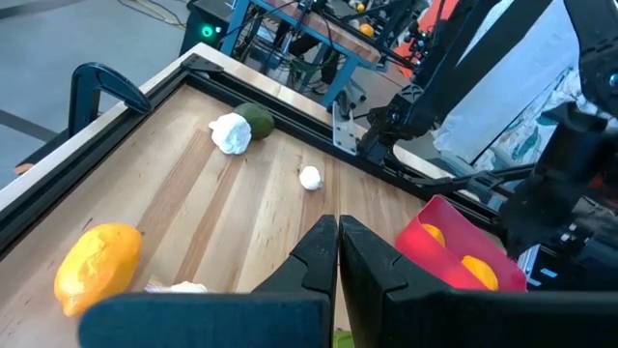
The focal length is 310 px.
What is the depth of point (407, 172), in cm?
66.1
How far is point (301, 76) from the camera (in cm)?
260.2
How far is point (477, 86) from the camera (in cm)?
354.5
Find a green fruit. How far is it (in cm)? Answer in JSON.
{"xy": [258, 117], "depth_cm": 48.5}
